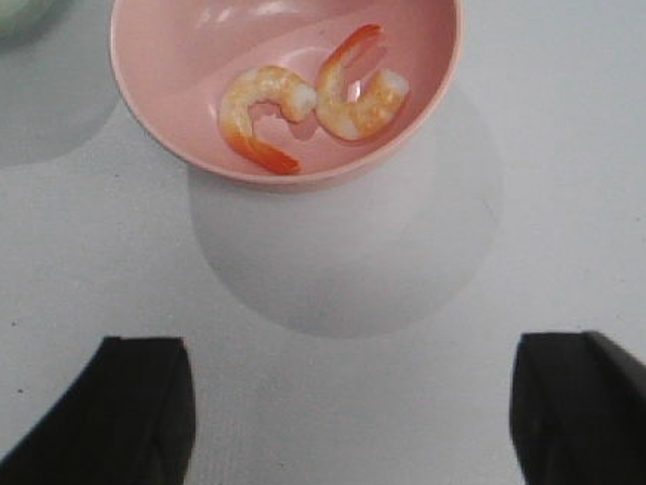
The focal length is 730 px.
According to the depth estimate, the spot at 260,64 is 13 inches from the camera.
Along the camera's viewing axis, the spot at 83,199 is 13 inches out.
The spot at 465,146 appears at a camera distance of 13 inches.
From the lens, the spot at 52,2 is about 13 inches away.
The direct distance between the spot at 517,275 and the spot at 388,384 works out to 3 inches.
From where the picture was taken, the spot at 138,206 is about 13 inches away.
